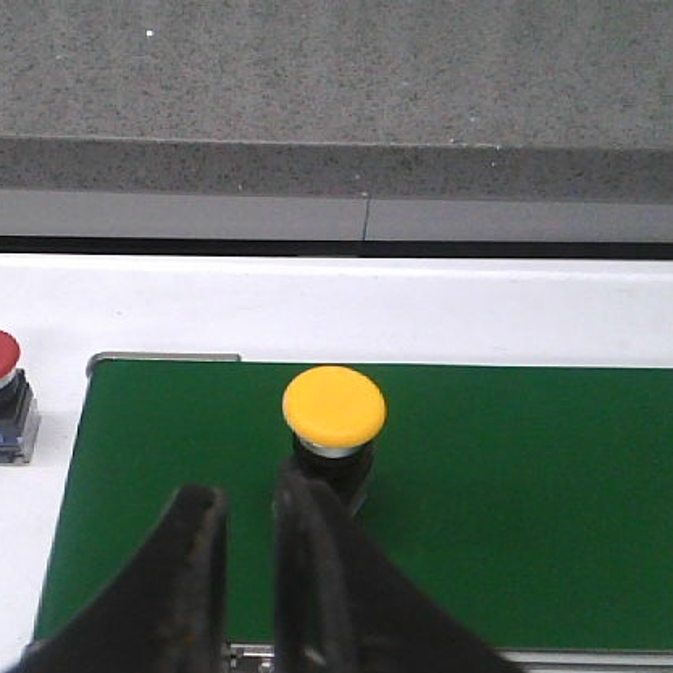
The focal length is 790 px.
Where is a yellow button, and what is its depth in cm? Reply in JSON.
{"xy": [333, 404], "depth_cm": 30.4}
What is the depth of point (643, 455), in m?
0.37
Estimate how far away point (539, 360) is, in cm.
50.3
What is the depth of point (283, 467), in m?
0.35
